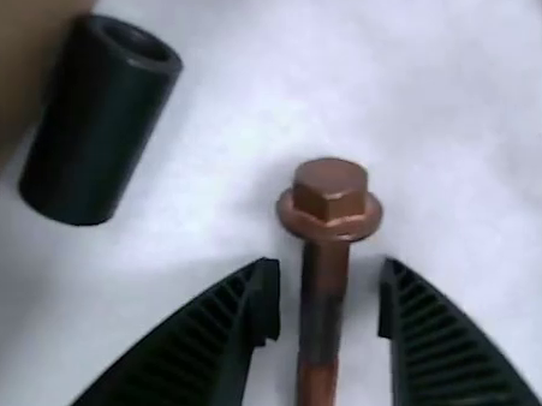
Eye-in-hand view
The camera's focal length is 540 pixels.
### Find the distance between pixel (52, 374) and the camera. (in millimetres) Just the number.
152

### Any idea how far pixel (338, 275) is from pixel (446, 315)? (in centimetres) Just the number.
2.4

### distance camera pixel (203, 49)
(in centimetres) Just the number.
11.3

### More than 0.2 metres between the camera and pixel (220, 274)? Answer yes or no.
no

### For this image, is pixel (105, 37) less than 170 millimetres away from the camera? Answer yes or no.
yes

